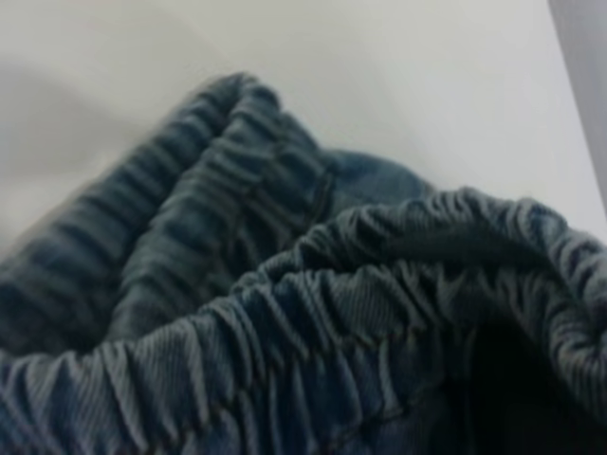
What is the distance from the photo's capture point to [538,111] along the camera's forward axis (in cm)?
31.6

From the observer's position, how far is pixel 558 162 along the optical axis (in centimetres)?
33.4

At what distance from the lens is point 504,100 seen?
0.290 m

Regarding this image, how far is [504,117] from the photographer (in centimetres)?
29.1

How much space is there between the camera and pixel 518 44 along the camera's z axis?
0.303 metres

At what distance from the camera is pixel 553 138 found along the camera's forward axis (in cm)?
33.0

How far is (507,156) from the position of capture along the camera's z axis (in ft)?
0.958

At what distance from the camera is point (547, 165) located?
0.325 m
